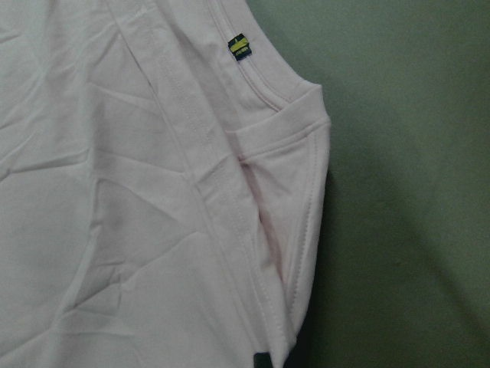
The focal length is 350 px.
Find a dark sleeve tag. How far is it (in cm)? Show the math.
Position in the image: (239, 46)
Edges: (234, 37), (245, 56)
Size in pixels = sqrt((245 - 234)**2 + (56 - 37)**2) = 22 px
Real size ~ 1.5 cm
Depth = focal length * real size / size in pixels = 350 * 1.5 / 22 = 23.9 cm
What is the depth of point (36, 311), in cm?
24.6
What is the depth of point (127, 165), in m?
0.247
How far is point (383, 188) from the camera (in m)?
0.209
